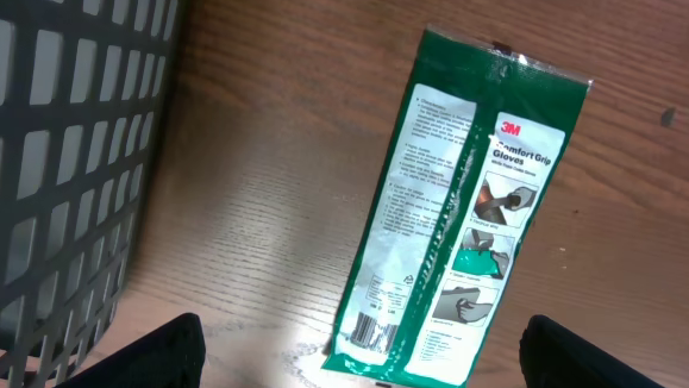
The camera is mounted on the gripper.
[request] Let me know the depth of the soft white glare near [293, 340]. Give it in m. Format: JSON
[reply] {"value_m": 0.36}
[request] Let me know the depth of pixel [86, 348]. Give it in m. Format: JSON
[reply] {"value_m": 0.26}
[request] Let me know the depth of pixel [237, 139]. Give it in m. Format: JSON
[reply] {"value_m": 0.31}
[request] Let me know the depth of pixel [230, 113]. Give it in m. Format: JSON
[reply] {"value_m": 0.31}
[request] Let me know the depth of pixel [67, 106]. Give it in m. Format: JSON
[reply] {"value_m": 0.16}
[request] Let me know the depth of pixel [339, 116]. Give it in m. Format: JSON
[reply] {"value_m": 0.31}
